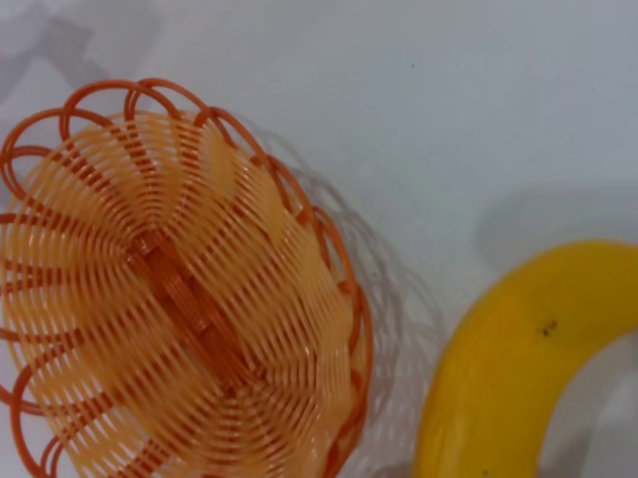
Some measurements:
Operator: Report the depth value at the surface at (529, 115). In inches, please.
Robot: 9.2
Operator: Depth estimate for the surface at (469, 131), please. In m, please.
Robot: 0.238
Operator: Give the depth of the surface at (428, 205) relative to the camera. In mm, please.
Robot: 231
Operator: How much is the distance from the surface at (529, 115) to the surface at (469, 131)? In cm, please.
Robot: 2.3
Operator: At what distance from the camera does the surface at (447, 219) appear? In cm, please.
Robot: 22.7
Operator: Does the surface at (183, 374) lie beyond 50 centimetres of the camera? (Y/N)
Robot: N
